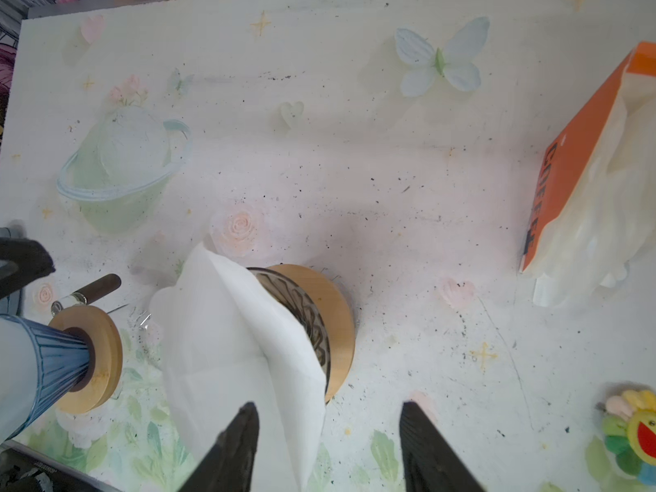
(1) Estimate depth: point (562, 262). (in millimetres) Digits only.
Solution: 227
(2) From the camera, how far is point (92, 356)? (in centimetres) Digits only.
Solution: 26.9
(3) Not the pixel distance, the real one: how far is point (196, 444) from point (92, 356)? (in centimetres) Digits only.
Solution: 21.9
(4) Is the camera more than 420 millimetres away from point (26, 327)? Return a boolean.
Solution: False
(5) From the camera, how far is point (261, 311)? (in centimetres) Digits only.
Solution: 14.9
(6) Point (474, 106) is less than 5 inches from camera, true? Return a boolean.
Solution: False
